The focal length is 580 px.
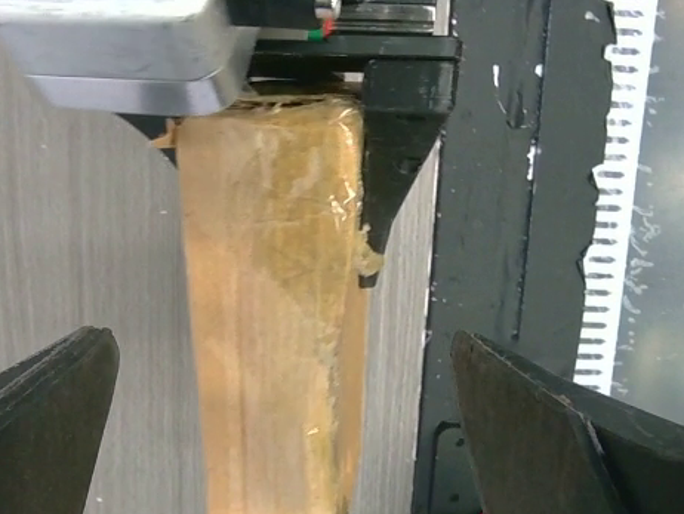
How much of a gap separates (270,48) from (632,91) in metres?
0.318

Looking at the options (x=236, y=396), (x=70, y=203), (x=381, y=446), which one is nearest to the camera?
(x=236, y=396)

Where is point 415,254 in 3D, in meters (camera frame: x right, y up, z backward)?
(0.047, 0.002, -0.384)

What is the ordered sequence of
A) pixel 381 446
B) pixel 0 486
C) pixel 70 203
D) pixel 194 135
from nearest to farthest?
pixel 0 486
pixel 194 135
pixel 70 203
pixel 381 446

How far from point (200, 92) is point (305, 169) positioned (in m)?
0.059

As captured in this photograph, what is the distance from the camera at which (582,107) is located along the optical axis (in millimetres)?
381

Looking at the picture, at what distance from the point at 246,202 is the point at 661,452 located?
4.63 inches

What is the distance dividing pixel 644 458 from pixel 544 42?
0.354m

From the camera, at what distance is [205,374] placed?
0.606 feet

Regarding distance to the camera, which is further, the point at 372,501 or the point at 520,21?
the point at 372,501

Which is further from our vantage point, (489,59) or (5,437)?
(489,59)

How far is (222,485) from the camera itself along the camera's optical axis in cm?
19.8

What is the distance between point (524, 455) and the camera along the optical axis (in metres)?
0.106

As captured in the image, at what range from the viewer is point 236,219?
0.164 m

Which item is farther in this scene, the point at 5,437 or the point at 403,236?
the point at 403,236

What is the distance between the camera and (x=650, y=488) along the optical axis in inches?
2.80

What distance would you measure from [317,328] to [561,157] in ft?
0.898

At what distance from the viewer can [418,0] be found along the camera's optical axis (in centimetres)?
14.2

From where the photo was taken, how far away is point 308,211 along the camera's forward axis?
6.21 inches

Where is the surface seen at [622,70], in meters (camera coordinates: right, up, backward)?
(0.176, 0.117, -0.382)

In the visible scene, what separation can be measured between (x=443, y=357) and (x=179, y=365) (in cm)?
17.6

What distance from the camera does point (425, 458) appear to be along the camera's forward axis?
1.310 feet

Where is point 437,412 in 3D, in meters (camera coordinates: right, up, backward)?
(0.064, -0.105, -0.397)
